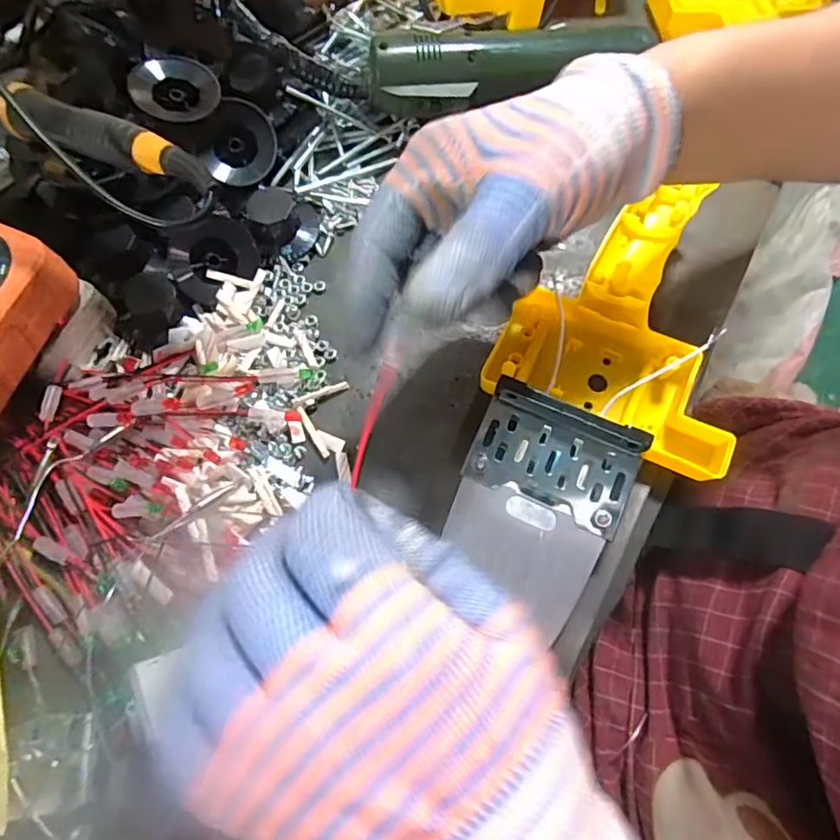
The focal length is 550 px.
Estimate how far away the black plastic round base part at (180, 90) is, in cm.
32.3
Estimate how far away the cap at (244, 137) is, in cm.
33.7
